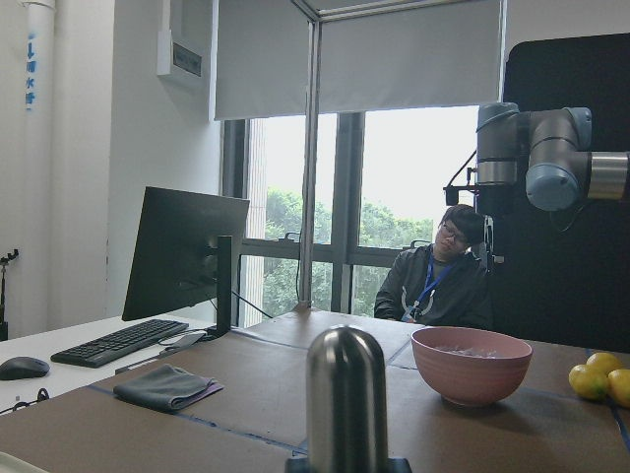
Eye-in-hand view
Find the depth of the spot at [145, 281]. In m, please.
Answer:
1.09 m
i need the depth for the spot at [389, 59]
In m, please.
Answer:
2.52 m
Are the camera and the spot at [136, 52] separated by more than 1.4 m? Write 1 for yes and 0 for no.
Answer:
1
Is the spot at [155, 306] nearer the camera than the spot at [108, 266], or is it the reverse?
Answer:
the spot at [155, 306]
